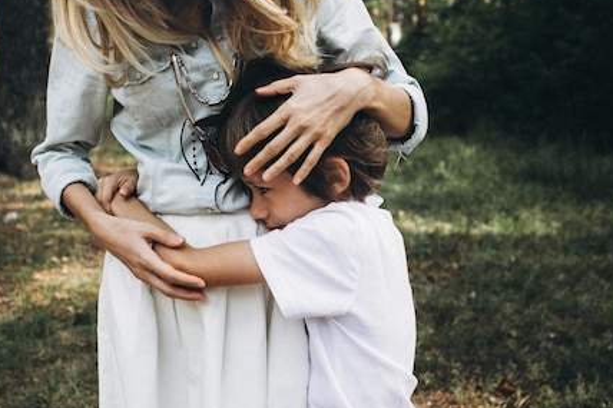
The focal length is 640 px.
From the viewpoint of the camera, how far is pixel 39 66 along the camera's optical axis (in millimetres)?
7682

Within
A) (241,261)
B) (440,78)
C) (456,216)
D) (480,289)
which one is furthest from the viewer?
(440,78)

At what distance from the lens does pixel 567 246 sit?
544 centimetres

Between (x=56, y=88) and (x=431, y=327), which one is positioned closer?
(x=56, y=88)

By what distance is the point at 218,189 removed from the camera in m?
1.43

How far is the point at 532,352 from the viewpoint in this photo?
3700 mm

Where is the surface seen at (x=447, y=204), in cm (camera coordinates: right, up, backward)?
(146, 0, -681)

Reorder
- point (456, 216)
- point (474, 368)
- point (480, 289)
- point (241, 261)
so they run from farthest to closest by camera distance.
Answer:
point (456, 216) → point (480, 289) → point (474, 368) → point (241, 261)

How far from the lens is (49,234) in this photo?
5.62 m

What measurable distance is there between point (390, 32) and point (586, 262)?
2558cm

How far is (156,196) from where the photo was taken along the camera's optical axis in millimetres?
1464

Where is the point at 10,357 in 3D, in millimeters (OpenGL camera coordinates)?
(-1635, -846, -3400)

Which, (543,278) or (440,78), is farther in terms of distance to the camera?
(440,78)

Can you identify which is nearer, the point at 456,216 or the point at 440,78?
the point at 456,216

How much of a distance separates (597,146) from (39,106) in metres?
7.25

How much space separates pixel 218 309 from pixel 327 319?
235 mm

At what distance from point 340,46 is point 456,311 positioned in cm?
294

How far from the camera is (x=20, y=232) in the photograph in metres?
5.67

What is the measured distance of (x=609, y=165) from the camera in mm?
7568

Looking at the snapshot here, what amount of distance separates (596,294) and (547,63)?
643 cm

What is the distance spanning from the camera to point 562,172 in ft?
25.3

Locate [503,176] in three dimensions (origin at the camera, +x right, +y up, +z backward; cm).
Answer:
(236, 32, -797)

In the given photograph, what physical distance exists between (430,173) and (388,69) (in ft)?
22.7
